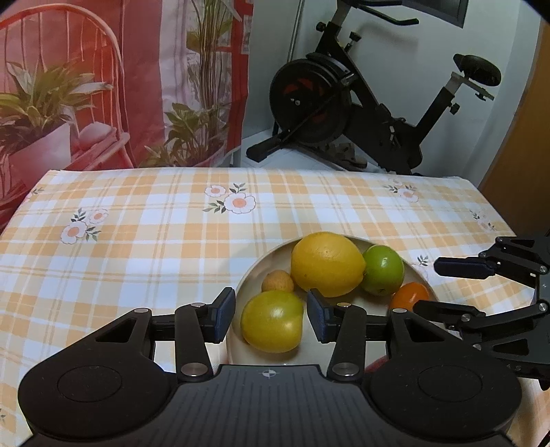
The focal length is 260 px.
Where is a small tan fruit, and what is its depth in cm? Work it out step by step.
Pixel: (277, 280)
Edges: (263, 280), (293, 281)
Apparent size = √((293 - 263)² + (281 - 280)²) = 30 px
Physical size ≈ 2.4 cm
Depth = focal length × physical size / apparent size = 260 × 2.4 / 30 = 20.8 cm
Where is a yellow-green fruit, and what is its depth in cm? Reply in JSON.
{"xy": [327, 263], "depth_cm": 19.4}
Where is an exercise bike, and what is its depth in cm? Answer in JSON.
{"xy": [314, 109], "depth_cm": 115.3}
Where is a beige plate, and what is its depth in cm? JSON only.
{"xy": [310, 352], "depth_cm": 18.9}
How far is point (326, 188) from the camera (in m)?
0.354
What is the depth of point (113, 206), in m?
0.284
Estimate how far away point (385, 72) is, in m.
1.054
